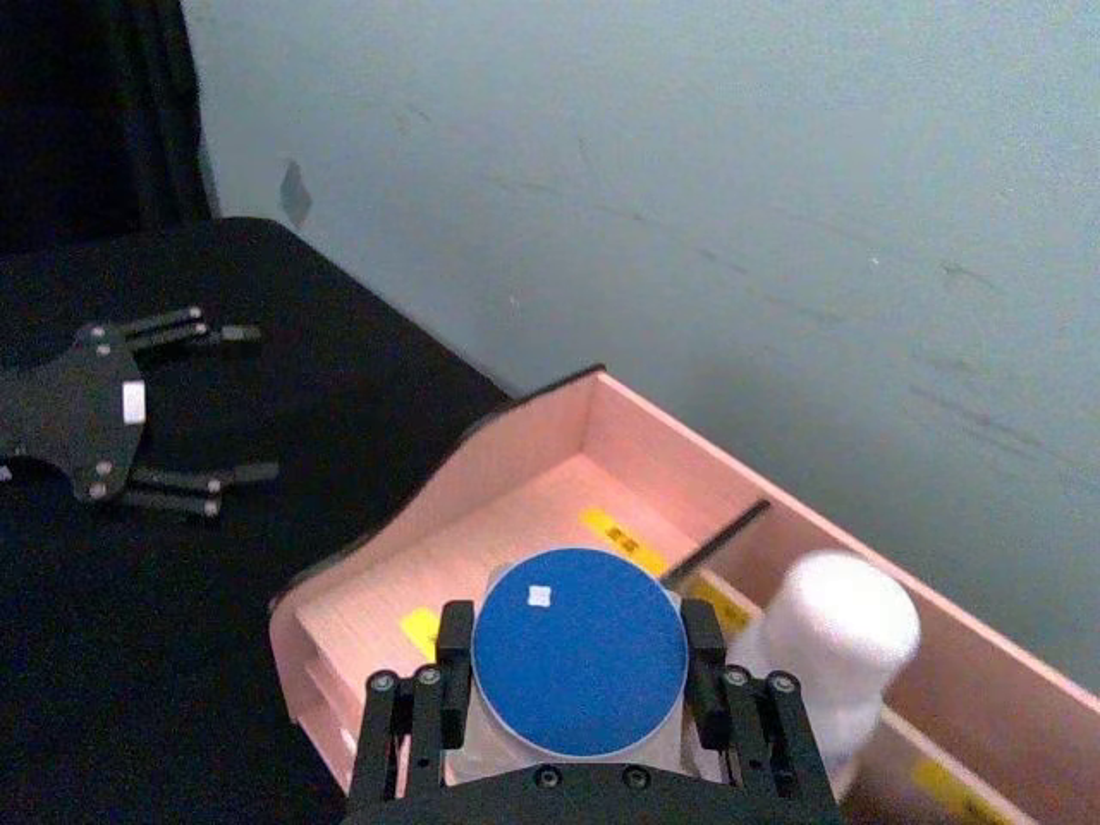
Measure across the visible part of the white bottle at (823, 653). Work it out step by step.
True size ~ 3.8 cm
Edge pixels: (767, 609), (883, 701)
Size in pixels = sqrt((883 - 767)**2 + (701 - 609)**2) = 148 px
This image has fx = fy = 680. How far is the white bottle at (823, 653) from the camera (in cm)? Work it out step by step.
Depth = focal length * true size / size in pixels = 680 * 3.8 / 148 = 17.5 cm
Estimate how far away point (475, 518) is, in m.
0.332
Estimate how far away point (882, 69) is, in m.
0.287
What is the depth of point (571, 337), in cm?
49.2
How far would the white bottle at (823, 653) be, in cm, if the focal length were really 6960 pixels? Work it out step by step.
Depth = focal length * true size / size in pixels = 6960 * 3.8 / 148 = 178.7 cm
